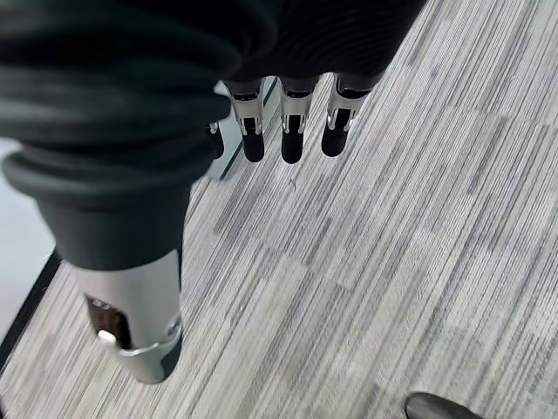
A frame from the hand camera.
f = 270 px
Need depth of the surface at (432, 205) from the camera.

22.1 in

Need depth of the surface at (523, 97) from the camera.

21.1 in

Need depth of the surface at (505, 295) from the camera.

18.8 in

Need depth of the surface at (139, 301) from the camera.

2.6 in

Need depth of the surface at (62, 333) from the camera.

37.5 in

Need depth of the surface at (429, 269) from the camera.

21.1 in

